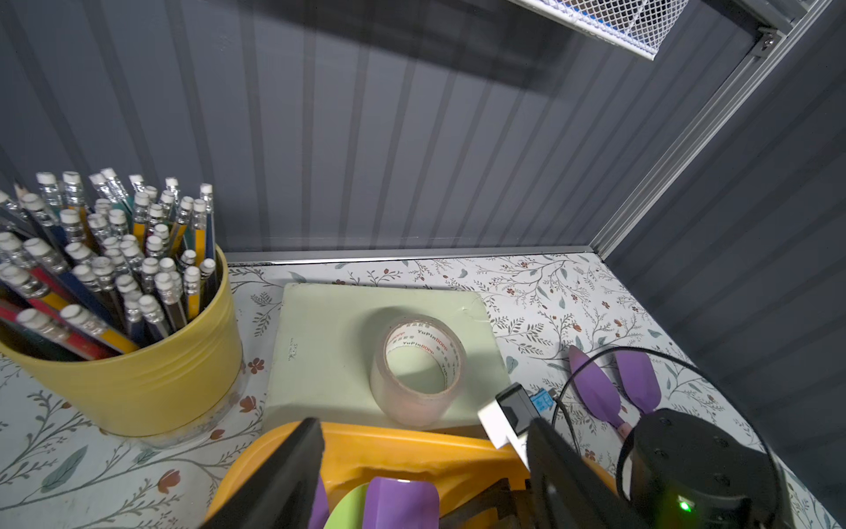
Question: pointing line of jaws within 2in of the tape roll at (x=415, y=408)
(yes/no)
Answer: No

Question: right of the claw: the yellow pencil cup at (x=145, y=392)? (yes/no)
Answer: No

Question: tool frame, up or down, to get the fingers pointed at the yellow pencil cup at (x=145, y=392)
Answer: down

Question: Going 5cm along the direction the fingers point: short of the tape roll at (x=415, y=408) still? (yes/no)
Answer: Yes

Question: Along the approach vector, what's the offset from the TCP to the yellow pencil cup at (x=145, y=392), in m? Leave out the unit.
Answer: 0.073

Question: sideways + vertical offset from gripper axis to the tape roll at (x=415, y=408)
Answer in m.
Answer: 0.006 left; 0.151 down

